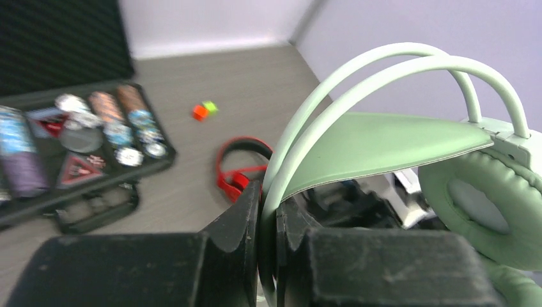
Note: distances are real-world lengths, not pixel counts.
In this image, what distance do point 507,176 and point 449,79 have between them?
0.677m

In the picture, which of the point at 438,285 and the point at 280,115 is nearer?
the point at 438,285

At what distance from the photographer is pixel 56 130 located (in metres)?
0.499

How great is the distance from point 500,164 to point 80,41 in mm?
673

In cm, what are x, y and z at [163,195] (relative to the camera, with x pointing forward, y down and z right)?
(58.1, 8.4, -22.7)

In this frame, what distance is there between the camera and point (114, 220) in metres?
0.514

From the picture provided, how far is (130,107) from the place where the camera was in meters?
0.575

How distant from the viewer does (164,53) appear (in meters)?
0.763

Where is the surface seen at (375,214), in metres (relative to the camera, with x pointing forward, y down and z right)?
(0.398, 0.086, 0.151)

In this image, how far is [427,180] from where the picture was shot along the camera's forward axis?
21.5 centimetres

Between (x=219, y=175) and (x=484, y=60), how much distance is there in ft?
2.223

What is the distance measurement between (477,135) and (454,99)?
69.5 centimetres

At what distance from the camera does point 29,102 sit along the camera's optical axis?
0.505 meters

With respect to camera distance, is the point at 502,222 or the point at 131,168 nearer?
the point at 502,222

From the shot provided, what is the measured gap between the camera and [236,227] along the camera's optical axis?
0.084 m

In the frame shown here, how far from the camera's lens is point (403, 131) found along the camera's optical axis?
0.457 ft

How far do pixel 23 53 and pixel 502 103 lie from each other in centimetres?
100.5

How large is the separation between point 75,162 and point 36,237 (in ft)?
0.452

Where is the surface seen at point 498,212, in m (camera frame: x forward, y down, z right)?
(0.180, 0.038, 0.150)

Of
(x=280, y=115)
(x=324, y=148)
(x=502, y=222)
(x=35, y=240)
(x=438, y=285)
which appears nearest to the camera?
(x=438, y=285)

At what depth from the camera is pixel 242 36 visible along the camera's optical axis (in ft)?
2.952

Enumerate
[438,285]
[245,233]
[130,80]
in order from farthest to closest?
1. [130,80]
2. [245,233]
3. [438,285]

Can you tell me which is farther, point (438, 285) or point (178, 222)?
point (178, 222)
